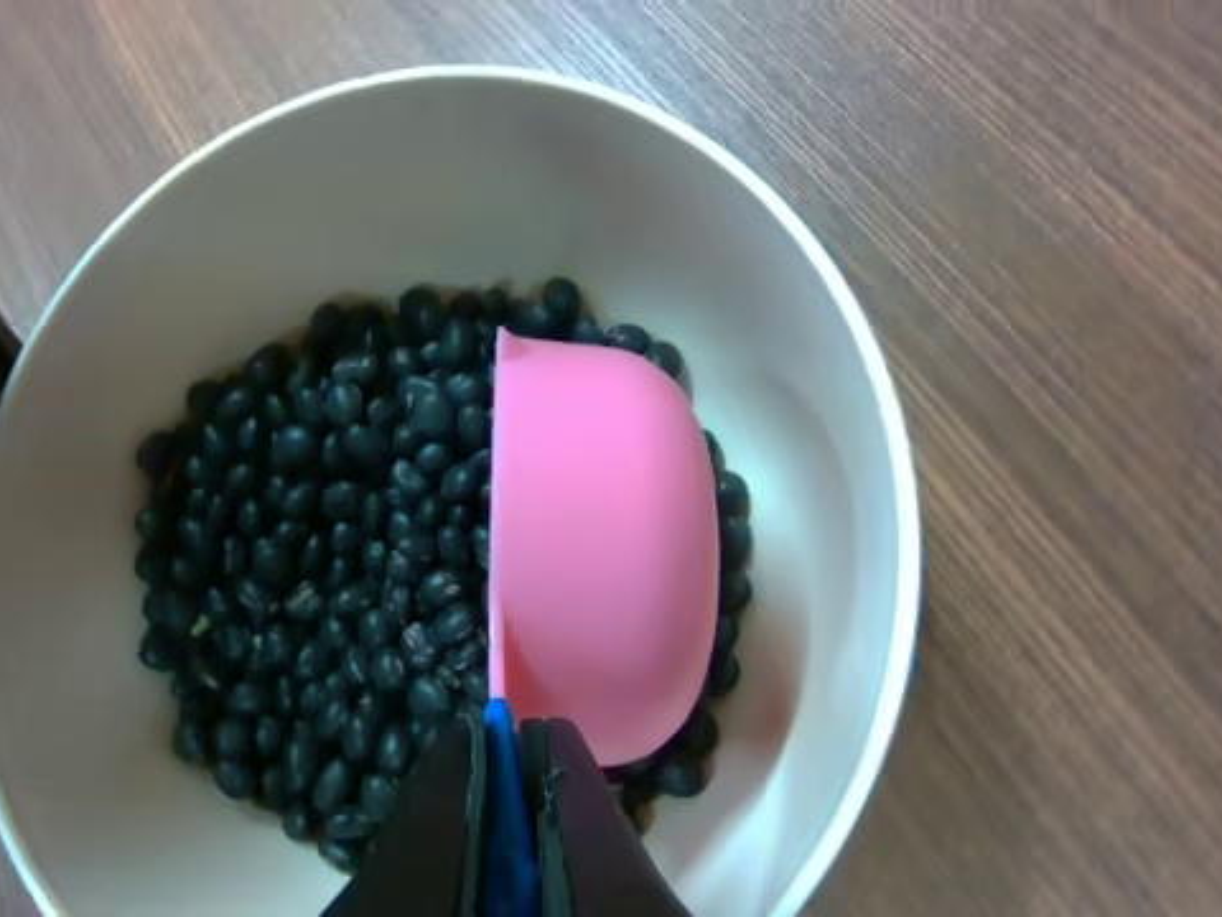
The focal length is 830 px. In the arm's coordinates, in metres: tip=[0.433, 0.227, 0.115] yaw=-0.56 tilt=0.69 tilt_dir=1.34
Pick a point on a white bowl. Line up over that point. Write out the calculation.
White bowl: at (446, 174)
Where the gripper would land: (512, 759)
Error right in the picture ≈ -0.028 m
Error up in the picture ≈ 0.106 m
Picture right, in the arm's axes = (cos(yaw), sin(yaw)) = (cos(-0.56), sin(-0.56)) = (0.847, -0.531)
Picture up, in the arm's axes = (-sin(yaw), cos(yaw)) = (0.531, 0.847)
Move = error right × picture right + error up × picture up = -0.028 × (0.847, -0.531) + 0.106 × (0.531, 0.847) = (0.033, 0.105) m
Target = tip + move = (0.433, 0.227) + (0.033, 0.105) = (0.466, 0.332) m
Distance to move = √(0.033² + 0.105²) = 0.110 m
Already lined up (within 0.02 m)? 0.110 ≥ 0.02, so no
